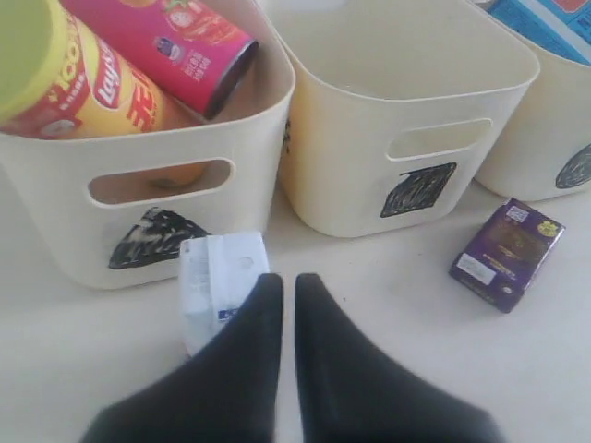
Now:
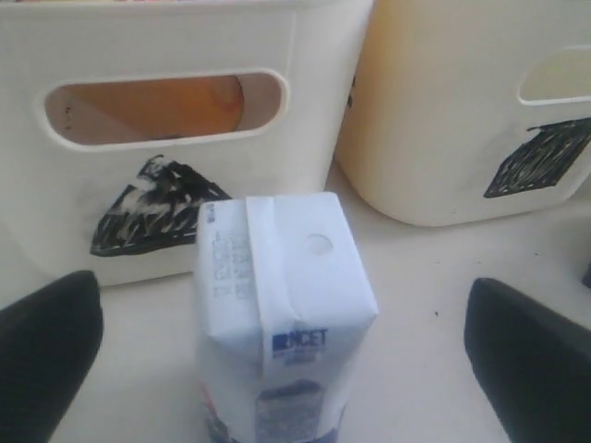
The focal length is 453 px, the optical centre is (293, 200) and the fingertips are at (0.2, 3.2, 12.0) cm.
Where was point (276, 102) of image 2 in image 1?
[227, 172]
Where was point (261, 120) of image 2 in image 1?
[218, 183]
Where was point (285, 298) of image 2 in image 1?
[226, 292]
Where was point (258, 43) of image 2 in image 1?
[214, 146]
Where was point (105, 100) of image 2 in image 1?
[123, 179]
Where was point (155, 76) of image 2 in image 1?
[154, 167]
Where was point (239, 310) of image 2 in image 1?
[201, 299]
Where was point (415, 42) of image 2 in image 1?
[320, 126]
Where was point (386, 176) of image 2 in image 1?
[313, 204]
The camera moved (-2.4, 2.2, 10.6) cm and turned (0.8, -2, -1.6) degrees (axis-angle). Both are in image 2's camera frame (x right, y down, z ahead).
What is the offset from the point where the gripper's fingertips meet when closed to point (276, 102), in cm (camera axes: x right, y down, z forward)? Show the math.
Match in image 1: (227, 172)
Lens distortion: small
Without the rotation = (227, 172) rotated by (-0.8, 2, 1.6) degrees = (244, 177)
Shift in y = 177 - 102 = 75 px
Pixels from centre = 177 - 200 = -23 px
Depth = (focal length * move down - pixels from centre * move ahead) / shift = (453 * 2.2 - (-23) * 10.6) / 75 = (996.6 - (-243.8)) / 75 = 1240.4 / 75 = 16.5 cm
Right of the camera = (x - centre x) * depth / focal length = (276 - 293) * 16.5 / 453 = -0.6 cm
Down from the camera = (y - centre y) * depth / focal length = (102 - 200) * 16.5 / 453 = -3.6 cm
From the fingertips = (right, down, depth) - fingertips = (-0.6, -3.6, 16.5) - (0.2, 3.2, 12.0) = (-0.8, -6.8, 4.5) cm
Between the fingers? no
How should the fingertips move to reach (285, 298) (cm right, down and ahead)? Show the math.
Match in image 1: (226, 292)
Lens distortion: small
Without the rotation = (226, 292) rotated by (-0.8, 2, 1.6) degrees = (239, 296)
Shift in x = 239 - 285 = -46 px
Pixels from centre = 239 - 293 = -54 px
Depth = (focal length * move right - pixels from centre * move ahead) / shift = (453 * (-2.4) - (-54) * 10.6) / (-46) = (-1087.2 - (-572.4)) / (-46) = -514.8 / (-46) = 11.2 cm
Right of the camera = (x - centre x) * depth / focal length = (285 - 293) * 11.2 / 453 = -0.2 cm
Down from the camera = (y - centre y) * depth / focal length = (298 - 200) * 11.2 / 453 = 2.4 cm
From the fingertips = (right, down, depth) - fingertips = (-0.2, 2.4, 11.2) - (0.2, 3.2, 12.0) = (-0.4, -0.8, -0.8) cm
Between the fingers? yes
